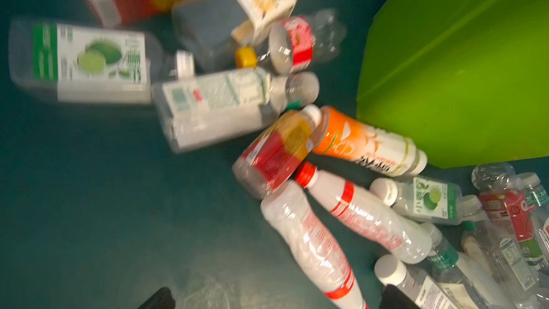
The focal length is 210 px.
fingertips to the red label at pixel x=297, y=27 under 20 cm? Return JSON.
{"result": false}
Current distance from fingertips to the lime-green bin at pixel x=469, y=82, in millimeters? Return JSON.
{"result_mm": 270}
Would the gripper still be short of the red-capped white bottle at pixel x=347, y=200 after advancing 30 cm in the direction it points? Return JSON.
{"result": false}
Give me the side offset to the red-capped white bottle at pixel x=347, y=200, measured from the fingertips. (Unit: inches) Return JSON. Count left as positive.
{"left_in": -3.7}
